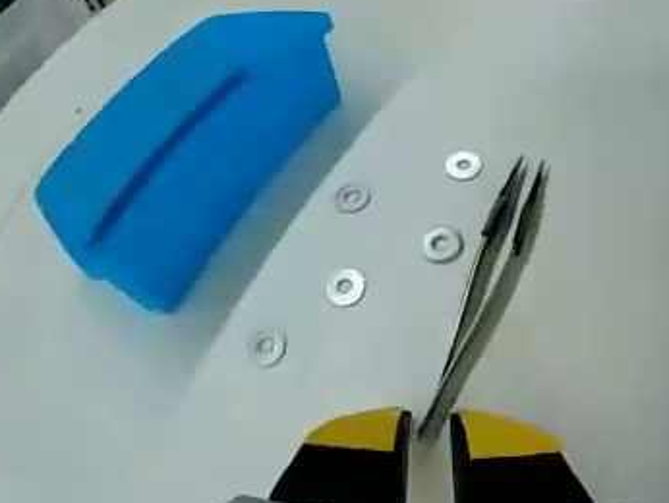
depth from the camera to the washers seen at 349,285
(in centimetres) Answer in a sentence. The distance from the camera to the washers seen at 349,285 is 16.4cm.
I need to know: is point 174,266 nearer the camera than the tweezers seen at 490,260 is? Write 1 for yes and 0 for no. 0
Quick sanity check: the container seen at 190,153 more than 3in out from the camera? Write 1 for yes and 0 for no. 1
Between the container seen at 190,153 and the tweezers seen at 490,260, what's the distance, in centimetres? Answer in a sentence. The distance of the container seen at 190,153 from the tweezers seen at 490,260 is about 13.0cm.
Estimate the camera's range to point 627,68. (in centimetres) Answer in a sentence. Along the camera's viewing axis, point 627,68 is 17.5cm out.
